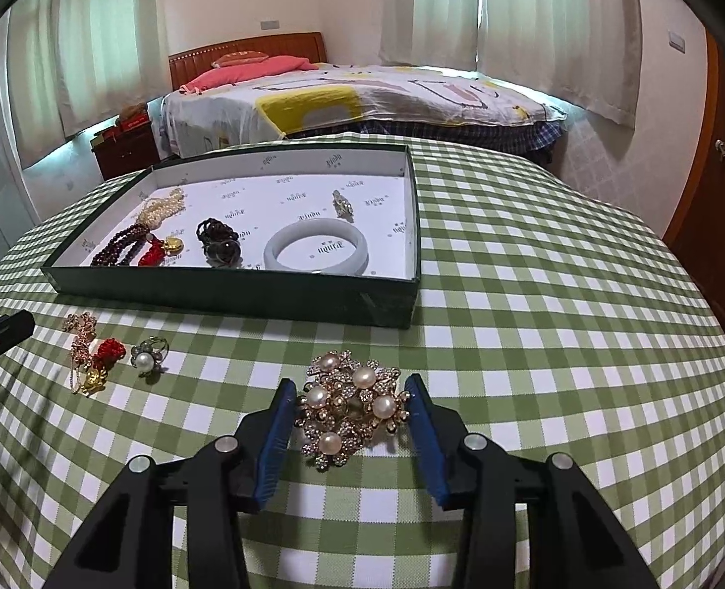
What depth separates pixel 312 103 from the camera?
0.50 m

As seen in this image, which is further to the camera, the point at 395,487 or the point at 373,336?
the point at 373,336

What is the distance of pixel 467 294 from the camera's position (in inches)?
7.14

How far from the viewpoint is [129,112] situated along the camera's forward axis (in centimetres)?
133.7

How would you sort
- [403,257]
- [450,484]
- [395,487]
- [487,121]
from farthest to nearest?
[487,121] > [403,257] > [395,487] > [450,484]

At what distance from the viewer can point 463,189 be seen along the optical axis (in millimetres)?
294

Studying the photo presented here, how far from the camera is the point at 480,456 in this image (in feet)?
0.22

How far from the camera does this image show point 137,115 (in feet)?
4.50

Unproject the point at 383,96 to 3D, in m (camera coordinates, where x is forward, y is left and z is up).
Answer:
(0.576, -0.051, 0.444)

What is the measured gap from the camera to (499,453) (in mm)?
67

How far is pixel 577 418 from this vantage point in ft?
0.39

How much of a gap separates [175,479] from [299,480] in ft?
0.20

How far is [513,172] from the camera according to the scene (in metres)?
0.40

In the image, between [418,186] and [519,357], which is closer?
[519,357]

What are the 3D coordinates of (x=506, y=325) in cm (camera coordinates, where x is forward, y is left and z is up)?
(16.3, -8.5, -1.7)

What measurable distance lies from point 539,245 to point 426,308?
136mm

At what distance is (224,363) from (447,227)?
0.19 metres

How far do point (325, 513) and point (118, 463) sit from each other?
0.11 metres

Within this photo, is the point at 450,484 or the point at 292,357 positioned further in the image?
the point at 292,357

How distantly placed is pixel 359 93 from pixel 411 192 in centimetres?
47.1

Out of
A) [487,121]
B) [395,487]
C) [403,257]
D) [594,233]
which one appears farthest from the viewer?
[487,121]

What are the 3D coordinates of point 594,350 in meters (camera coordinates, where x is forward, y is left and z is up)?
(0.148, -0.148, -0.033)

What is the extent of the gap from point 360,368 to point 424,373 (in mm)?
40
